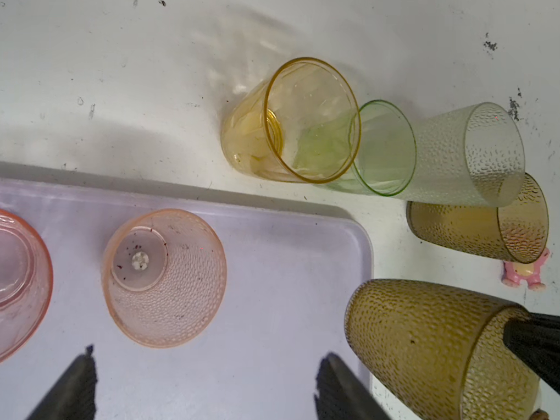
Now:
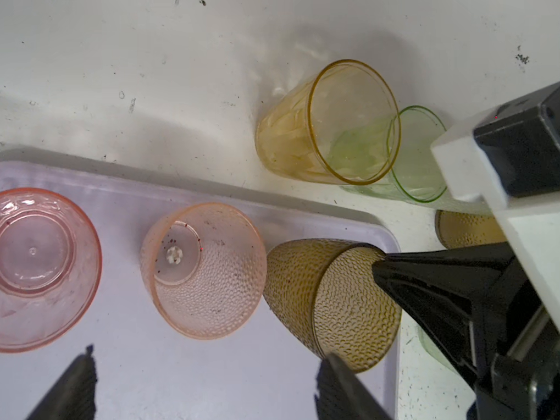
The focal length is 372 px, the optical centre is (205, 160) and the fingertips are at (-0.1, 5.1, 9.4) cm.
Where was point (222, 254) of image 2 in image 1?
[187, 257]
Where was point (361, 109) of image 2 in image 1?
[326, 105]
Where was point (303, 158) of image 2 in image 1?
[263, 158]
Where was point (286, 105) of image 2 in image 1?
[247, 104]
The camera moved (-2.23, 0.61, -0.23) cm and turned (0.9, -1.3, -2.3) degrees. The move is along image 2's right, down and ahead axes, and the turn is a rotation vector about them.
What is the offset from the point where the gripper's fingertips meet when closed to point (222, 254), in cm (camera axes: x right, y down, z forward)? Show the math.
Same point in image 1: (187, 257)
Lens distortion: small
Corrected for the turn = (187, 257) rotated by (-0.9, 1.3, 2.3) degrees = (191, 263)
Shift in x = 191 − 222 = -31 px
Pixels from centre = 191 − 205 = -14 px
Depth = (focal length × move right − pixels from centre × move ahead) ÷ shift = (372 × (-2.23) − (-14) × (-0.23)) ÷ (-31) = (-829.56 − 3.22) ÷ (-31) = -832.78 ÷ (-31) = 26.9 cm
Right of the camera ≈ 1.3 cm
Down from the camera ≈ 6.4 cm
From the fingertips = (right, down, depth) − fingertips = (1.3, 6.4, 26.9) − (-0.1, 5.1, 9.4) = (1.4, 1.3, 17.5) cm
Between the fingers? no
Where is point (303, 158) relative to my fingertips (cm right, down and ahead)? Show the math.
Same point in image 1: (263, 158)
Lens distortion: small
Corrected for the turn = (263, 158) rotated by (-0.9, 1.3, 2.3) degrees = (272, 166)
Shift in x = 272 − 303 = -31 px
Pixels from centre = 272 − 205 = 67 px
Depth = (focal length × move right − pixels from centre × move ahead) ÷ shift = (372 × (-2.23) − 67 × (-0.23)) ÷ (-31) = (-829.56 − (-15.41)) ÷ (-31) = -814.15 ÷ (-31) = 26.3 cm
Right of the camera = (x − centre x) × depth ÷ focal length = (303 − 205) × 26.3 ÷ 372 = 6.9 cm
Down from the camera = (y − centre y) × depth ÷ focal length = (158 − 160) × 26.3 ÷ 372 = -0.1 cm
From the fingertips = (right, down, depth) − fingertips = (6.9, -0.1, 26.3) − (-0.1, 5.1, 9.4) = (7.0, -5.2, 16.9) cm
Between the fingers? no
